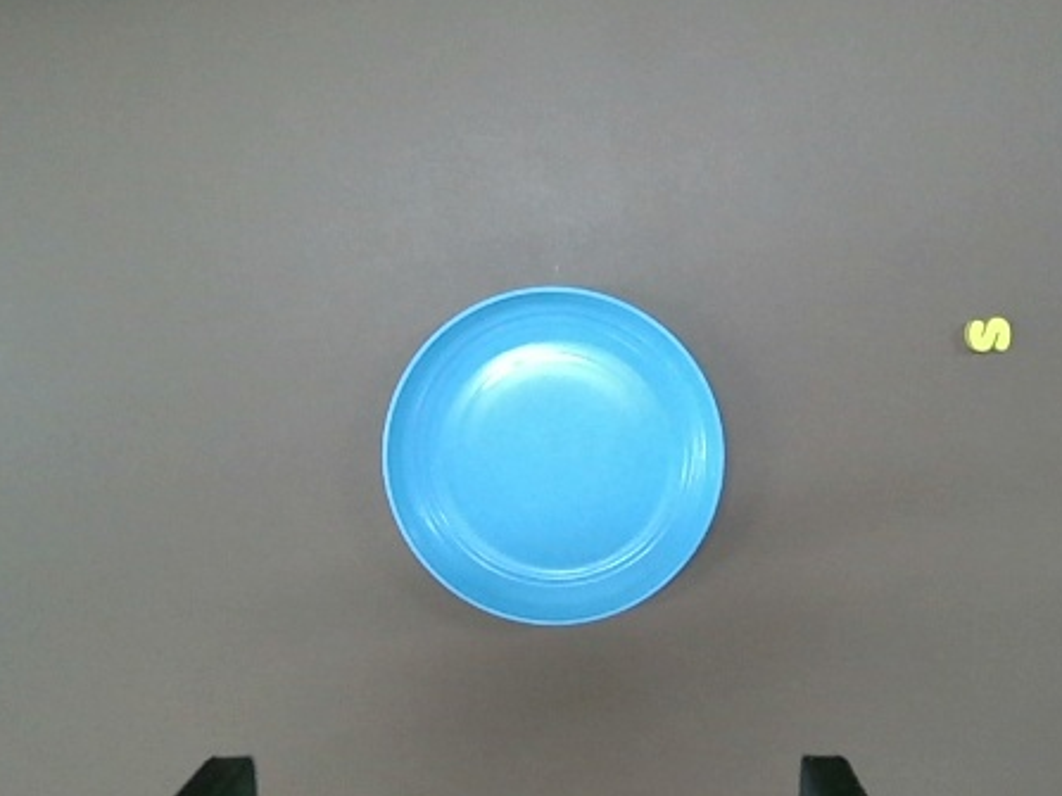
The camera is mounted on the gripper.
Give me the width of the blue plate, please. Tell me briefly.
19.7 centimetres

